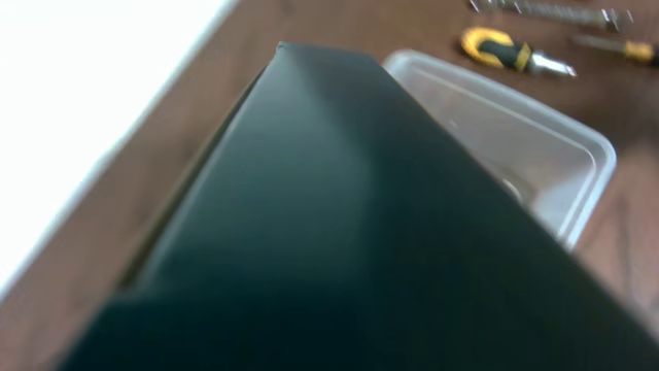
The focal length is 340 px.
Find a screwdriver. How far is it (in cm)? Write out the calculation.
Position in the image: (490, 46)
Edge pixels: (461, 37), (576, 75)
Size in the image = √((576 - 461)² + (75 - 37)²) = 121 px
Real size ≈ 13.1 cm
Distance = focal length · real size / size in the image = 340 · 13.1 / 121 = 36.8 cm
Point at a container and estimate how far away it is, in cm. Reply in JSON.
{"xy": [548, 156], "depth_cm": 28.7}
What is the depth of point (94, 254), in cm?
38.9
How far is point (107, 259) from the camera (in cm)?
38.4
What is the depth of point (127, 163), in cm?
42.2
